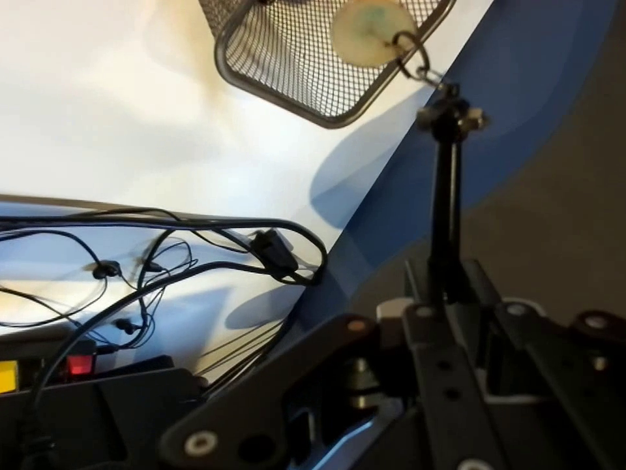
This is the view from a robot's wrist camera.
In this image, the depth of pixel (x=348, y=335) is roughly eleven centimetres.
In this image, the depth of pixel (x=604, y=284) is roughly thirty-three centimetres.
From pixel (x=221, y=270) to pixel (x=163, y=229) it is eleven centimetres.
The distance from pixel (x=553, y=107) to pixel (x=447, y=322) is thirty-two centimetres.
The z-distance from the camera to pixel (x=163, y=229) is forty-four centimetres.
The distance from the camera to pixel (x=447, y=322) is twelve centimetres.
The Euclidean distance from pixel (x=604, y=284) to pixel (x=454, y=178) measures twenty-five centimetres.
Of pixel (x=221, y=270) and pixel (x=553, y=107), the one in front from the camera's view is pixel (x=553, y=107).
